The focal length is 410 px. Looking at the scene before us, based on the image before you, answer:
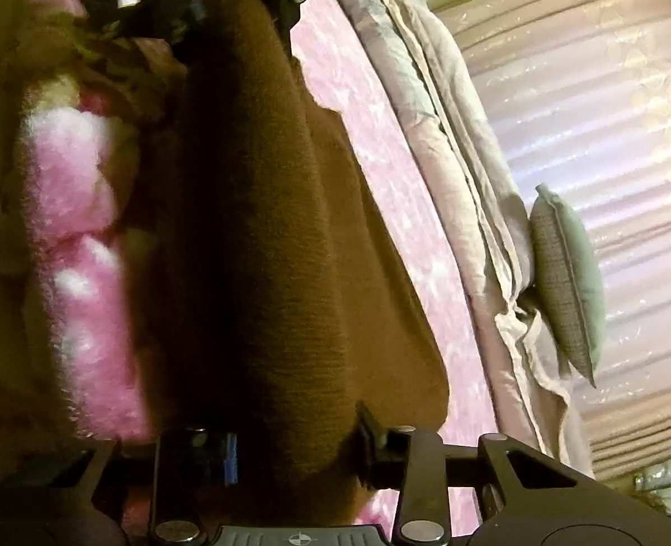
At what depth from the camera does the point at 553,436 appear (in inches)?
27.42

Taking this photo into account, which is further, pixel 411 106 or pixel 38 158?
pixel 411 106

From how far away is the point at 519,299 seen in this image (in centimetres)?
76.8

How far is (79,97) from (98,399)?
0.10m

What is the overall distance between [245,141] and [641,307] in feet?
5.95

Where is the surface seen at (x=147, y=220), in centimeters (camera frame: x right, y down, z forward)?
(-6.7, -2.0, 13.7)

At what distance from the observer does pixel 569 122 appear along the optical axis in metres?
1.43

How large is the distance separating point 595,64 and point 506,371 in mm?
1474

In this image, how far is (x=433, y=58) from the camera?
743 mm

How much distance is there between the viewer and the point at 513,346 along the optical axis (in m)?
0.69

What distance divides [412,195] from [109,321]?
565 millimetres

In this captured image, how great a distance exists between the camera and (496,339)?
0.70m

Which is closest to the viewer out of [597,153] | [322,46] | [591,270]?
[322,46]

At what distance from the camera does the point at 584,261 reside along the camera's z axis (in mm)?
680

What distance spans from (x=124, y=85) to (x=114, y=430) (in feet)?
0.42

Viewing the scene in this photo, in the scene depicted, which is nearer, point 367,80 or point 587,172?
point 367,80

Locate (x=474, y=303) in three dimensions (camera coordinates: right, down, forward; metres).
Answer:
(0.254, 0.052, 0.718)

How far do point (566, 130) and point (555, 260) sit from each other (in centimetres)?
108.2

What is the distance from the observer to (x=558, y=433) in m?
0.69

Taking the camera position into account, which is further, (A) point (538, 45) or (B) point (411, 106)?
(A) point (538, 45)

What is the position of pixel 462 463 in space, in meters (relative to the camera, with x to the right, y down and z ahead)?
(0.029, 0.041, 0.081)

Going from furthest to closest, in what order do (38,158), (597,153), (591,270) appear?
1. (597,153)
2. (591,270)
3. (38,158)

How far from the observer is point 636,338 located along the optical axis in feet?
4.53
